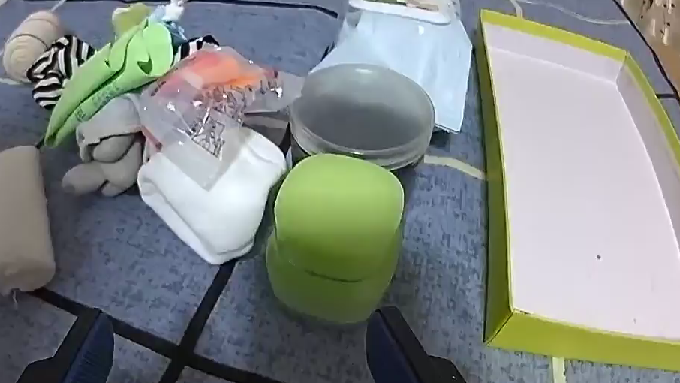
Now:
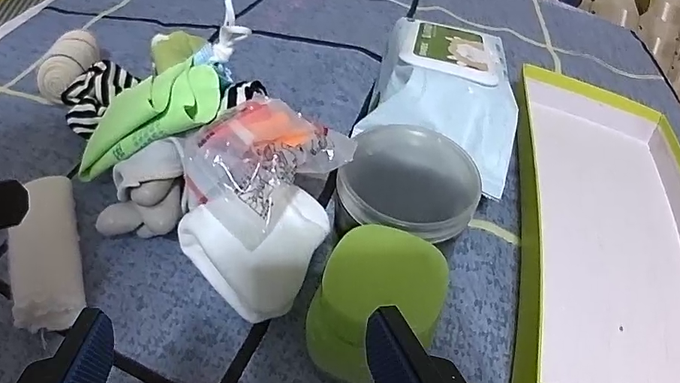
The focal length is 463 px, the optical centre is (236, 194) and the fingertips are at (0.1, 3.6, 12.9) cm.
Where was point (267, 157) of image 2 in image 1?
[216, 98]
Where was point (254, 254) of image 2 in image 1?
[212, 195]
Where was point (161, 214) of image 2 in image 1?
[123, 168]
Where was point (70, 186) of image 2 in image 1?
[38, 155]
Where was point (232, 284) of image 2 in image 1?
[193, 229]
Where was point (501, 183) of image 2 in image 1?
[459, 118]
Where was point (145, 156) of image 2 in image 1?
[105, 114]
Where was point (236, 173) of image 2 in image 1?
[188, 117]
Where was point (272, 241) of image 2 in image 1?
[229, 180]
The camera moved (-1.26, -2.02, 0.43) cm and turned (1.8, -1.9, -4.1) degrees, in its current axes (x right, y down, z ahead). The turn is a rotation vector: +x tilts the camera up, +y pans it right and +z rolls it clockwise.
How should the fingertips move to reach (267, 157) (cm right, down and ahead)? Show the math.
Match in image 1: (216, 98)
Lens distortion: small
Corrected for the turn = (216, 98) rotated by (-1.8, 1.9, 4.1) degrees = (238, 112)
Parallax in y = 112 - 157 = -45 px
Pixels from centre = 112 - 194 = -82 px
Depth = (focal length * move down - pixels from centre * move ahead) / parallax = (463 * (-2.02) - (-82) * 0.43) / (-45) = (-935.26 - (-35.26)) / (-45) = -900 / (-45) = 20.0 cm
Right of the camera = (x - centre x) * depth / focal length = (267 - 236) * 20.0 / 463 = 1.3 cm
Down from the camera = (y - centre y) * depth / focal length = (157 - 194) * 20.0 / 463 = -1.6 cm
Offset = (right, down, depth) - fingertips = (1.3, -1.6, 20.0) - (0.1, 3.6, 12.9) = (1.2, -5.2, 7.1) cm
Would closing now pinch that exact spot? no
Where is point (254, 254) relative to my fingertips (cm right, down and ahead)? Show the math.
Match in image 1: (212, 195)
Lens distortion: small
Corrected for the turn = (212, 195) rotated by (-1.8, 1.9, 4.1) degrees = (227, 208)
Parallax in y = 208 - 254 = -46 px
Pixels from centre = 208 - 194 = 14 px
Depth = (focal length * move down - pixels from centre * move ahead) / parallax = (463 * (-2.02) - 14 * 0.43) / (-46) = (-935.26 - 6.02) / (-46) = -941.28 / (-46) = 20.5 cm
Right of the camera = (x - centre x) * depth / focal length = (254 - 236) * 20.5 / 463 = 0.8 cm
Down from the camera = (y - centre y) * depth / focal length = (254 - 194) * 20.5 / 463 = 2.7 cm
Offset = (right, down, depth) - fingertips = (0.8, 2.7, 20.5) - (0.1, 3.6, 12.9) = (0.7, -0.9, 7.6) cm
Would closing now pinch that exact spot? no
